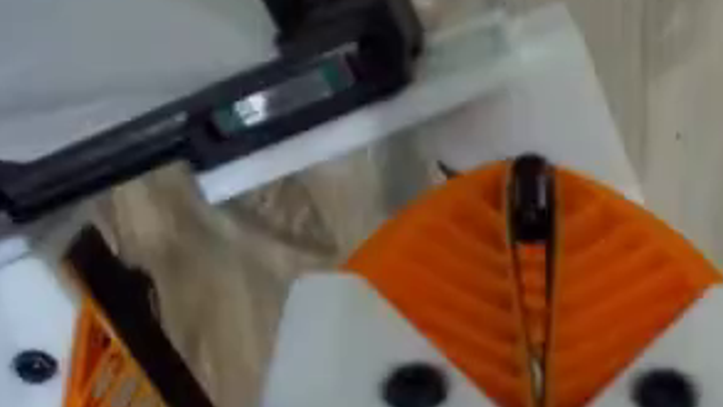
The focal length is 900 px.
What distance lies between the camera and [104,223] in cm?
42.9

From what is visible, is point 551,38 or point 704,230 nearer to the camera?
point 551,38

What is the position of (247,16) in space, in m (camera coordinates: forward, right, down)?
(0.169, -0.020, -0.034)

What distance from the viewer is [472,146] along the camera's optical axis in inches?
7.86

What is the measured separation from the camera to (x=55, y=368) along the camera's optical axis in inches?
9.47

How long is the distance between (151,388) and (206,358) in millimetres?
205

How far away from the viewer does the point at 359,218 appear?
41.4 centimetres

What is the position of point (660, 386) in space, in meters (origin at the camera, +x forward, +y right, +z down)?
(0.129, 0.044, 0.027)

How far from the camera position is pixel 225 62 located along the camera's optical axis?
0.176 m

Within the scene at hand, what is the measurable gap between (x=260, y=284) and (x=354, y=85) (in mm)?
261

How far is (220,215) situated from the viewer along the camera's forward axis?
0.422 m

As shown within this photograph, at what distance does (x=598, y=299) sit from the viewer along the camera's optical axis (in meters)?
0.152

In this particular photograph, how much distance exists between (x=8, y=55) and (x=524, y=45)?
0.097m

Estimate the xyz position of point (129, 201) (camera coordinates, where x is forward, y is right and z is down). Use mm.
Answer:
(423, -100, -2)

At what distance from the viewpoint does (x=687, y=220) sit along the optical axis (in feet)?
1.293

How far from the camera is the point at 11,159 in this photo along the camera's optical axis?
185mm

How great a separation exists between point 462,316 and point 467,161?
0.181 feet

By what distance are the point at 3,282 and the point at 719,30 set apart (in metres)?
0.277

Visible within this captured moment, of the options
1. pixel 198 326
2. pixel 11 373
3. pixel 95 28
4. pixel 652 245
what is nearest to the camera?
pixel 95 28

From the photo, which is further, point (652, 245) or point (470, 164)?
point (470, 164)

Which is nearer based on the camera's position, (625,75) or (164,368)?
(164,368)

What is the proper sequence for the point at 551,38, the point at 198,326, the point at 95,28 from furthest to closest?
the point at 198,326 > the point at 551,38 > the point at 95,28

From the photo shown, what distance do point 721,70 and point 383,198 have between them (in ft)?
0.518
